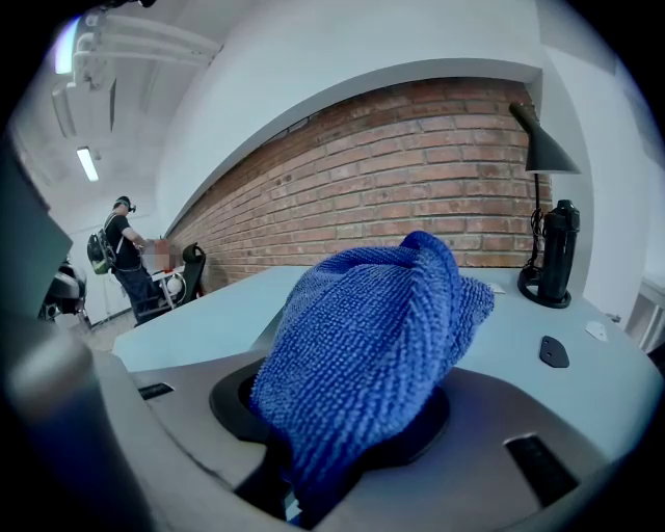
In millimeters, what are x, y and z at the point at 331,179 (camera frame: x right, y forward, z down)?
(-4, 596, -350)

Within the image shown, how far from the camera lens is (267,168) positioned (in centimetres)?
73.8

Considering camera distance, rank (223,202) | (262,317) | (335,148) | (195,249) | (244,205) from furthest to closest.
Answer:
(195,249)
(223,202)
(244,205)
(335,148)
(262,317)

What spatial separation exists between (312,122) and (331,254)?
1.999 ft

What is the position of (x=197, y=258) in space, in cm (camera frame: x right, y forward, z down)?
(-118.6, 113.1, -5.6)

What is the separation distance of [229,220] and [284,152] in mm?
703

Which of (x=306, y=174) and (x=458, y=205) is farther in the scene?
(x=306, y=174)

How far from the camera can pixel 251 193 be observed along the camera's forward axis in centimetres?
84.5

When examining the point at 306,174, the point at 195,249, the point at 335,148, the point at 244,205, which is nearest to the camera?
the point at 335,148

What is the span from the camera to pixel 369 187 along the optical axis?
539mm

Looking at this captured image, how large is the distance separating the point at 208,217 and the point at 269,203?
0.936 meters

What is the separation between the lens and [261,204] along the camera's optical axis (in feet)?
2.714

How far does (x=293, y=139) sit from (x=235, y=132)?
347 mm

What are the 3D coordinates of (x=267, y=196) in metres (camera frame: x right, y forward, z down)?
(-0.360, 0.790, -0.373)

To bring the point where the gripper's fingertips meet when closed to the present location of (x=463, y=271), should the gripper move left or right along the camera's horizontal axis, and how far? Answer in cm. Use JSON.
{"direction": "right", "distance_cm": 43.5}

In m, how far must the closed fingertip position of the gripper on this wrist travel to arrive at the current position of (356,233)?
0.545

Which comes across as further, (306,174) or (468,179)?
(306,174)

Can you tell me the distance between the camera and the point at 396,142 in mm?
445

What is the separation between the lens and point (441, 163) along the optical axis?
0.402 metres

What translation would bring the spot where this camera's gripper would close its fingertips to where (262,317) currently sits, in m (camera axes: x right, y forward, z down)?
(-0.166, 0.248, 0.076)

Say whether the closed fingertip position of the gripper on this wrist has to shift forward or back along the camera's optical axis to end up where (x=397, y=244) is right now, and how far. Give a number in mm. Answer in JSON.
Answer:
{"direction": "forward", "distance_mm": 441}

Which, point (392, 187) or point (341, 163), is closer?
point (392, 187)

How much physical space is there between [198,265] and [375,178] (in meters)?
1.430

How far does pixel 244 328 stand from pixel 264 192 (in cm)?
75.1

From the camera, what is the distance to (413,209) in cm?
49.0

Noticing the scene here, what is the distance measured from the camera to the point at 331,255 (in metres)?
0.694

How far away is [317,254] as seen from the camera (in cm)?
73.2
